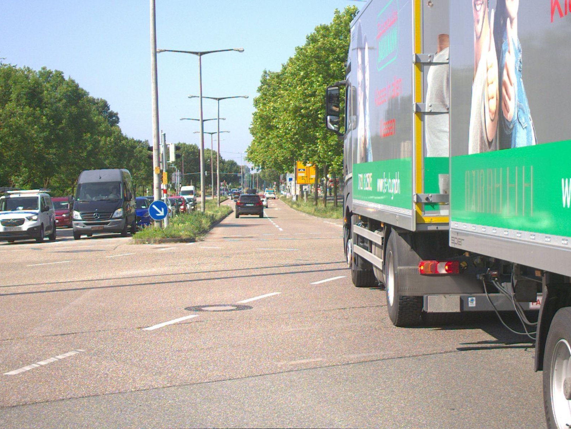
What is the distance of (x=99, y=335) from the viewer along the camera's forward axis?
1295 centimetres

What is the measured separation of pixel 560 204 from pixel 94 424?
359 centimetres

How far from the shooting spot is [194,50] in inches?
2850

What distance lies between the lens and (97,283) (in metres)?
19.6

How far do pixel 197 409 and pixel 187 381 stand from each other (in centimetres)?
120

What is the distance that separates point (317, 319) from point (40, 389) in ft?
15.7

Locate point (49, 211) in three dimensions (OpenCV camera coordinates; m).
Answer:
(-8.30, -0.12, 42.85)

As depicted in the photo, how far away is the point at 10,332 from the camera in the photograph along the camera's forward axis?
13.3 metres

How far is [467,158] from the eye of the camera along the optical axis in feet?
28.3

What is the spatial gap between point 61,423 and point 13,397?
3.99 feet

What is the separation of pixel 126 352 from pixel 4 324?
3.14 metres

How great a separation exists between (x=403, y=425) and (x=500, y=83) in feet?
7.38

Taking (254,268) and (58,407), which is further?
(254,268)

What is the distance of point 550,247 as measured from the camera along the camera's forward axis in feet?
21.4

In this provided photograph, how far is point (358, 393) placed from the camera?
9199 mm

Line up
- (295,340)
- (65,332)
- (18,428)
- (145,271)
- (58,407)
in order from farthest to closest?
(145,271) → (65,332) → (295,340) → (58,407) → (18,428)

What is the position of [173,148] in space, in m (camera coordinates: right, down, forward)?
(-3.66, -2.13, 39.91)

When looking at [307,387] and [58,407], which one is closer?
[58,407]

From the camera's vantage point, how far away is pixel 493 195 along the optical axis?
7.90m

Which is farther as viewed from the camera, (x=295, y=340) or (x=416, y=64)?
(x=295, y=340)

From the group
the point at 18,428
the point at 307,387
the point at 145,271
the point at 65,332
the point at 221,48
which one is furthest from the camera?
the point at 221,48

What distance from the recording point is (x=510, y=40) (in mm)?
7490

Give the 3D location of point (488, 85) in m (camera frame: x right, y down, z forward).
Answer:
(1.33, -0.84, 8.07)
